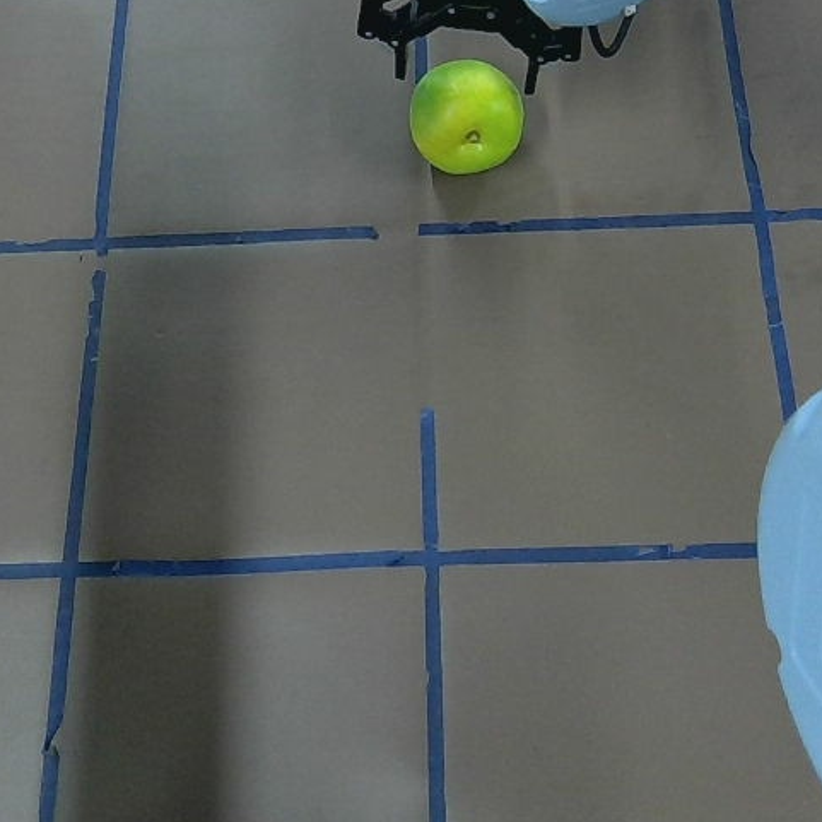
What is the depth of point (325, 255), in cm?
88.0
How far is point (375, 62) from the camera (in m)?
0.946
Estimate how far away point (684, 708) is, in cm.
74.0
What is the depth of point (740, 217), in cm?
87.3
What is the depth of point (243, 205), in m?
0.900
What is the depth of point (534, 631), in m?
0.764
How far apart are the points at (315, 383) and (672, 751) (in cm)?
32.8
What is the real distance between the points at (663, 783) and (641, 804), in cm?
1.8
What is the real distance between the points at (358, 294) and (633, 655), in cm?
30.7
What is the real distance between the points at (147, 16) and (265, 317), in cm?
28.9
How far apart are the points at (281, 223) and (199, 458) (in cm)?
18.6
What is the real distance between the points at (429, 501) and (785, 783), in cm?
27.4
